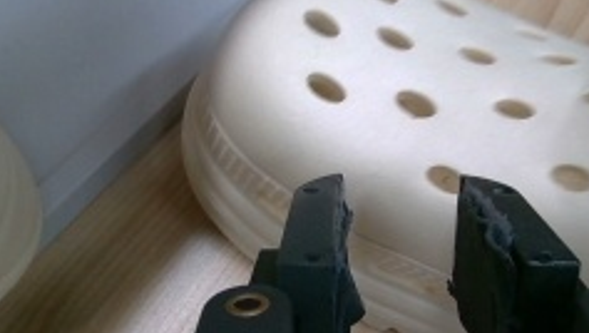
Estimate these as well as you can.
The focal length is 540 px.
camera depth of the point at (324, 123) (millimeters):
115
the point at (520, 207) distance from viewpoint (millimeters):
83
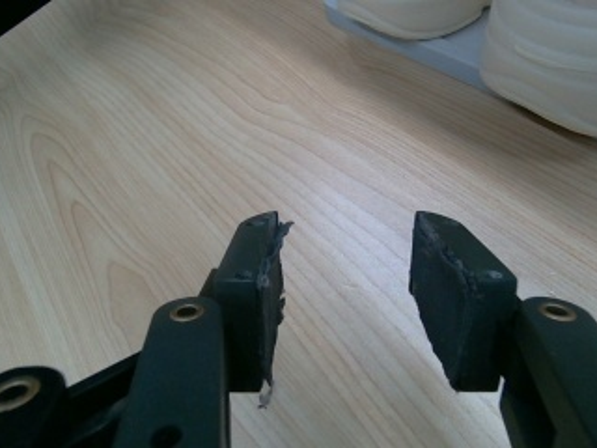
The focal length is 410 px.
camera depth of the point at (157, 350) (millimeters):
62
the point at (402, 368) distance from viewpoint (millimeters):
151
